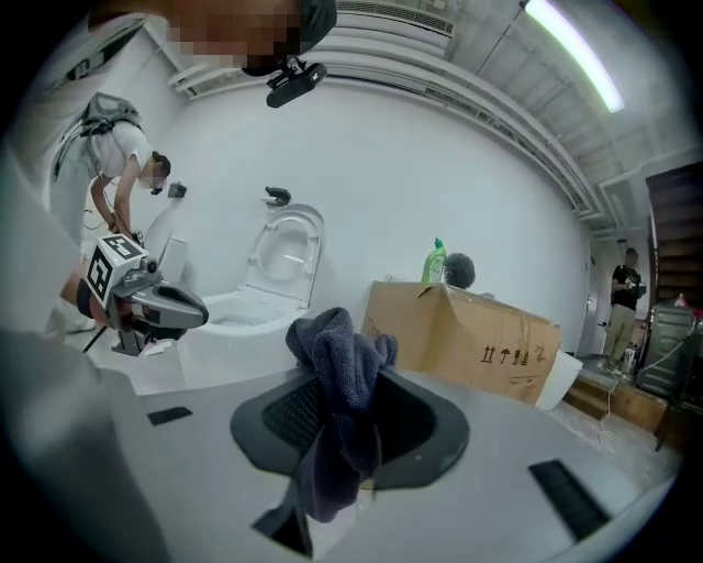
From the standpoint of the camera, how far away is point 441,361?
0.29m

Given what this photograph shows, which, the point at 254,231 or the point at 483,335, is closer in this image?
the point at 483,335

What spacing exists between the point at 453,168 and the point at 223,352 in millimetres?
1785

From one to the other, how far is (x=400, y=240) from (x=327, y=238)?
491 mm

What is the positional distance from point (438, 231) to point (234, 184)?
1614 millimetres

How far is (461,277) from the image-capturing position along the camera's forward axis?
0.33 m

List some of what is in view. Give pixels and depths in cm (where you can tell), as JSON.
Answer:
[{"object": "cloth", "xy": [333, 357], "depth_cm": 8.4}, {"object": "toilet brush", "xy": [460, 268], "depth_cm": 33.1}, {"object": "green bottle", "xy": [436, 261], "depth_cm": 60.7}, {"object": "person", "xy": [118, 165]}]

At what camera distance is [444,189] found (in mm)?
1103

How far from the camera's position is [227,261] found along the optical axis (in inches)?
40.87

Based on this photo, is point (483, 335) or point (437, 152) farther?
point (437, 152)

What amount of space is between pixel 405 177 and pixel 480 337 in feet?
3.97

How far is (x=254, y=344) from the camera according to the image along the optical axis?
14.83 inches

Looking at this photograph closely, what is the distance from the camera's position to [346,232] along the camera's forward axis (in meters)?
1.08

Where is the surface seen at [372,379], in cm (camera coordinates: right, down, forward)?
(1.2, 5.8, 9.0)

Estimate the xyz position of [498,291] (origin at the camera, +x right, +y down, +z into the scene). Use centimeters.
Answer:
(122.3, 8.1, 113.4)

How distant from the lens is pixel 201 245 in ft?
3.35

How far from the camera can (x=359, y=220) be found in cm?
107.8
